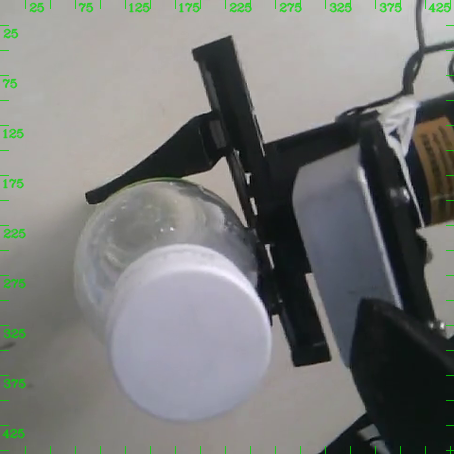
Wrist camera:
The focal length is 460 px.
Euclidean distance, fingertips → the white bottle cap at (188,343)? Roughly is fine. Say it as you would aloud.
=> two centimetres
